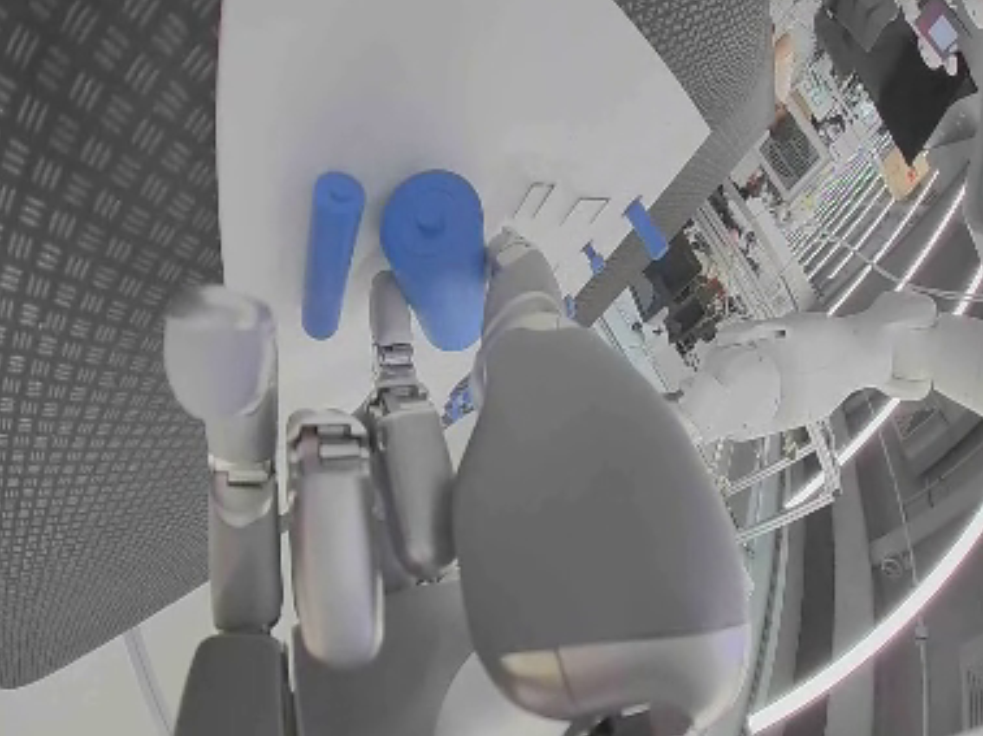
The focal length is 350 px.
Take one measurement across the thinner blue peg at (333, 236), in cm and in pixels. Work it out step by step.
True span ≈ 4.8 cm
Opposite edges: (324, 339), (340, 174)
Span in pixels = √((340 - 324)² + (339 - 174)²) = 166 px
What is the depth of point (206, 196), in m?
0.07
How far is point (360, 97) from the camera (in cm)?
7.5
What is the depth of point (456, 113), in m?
0.10
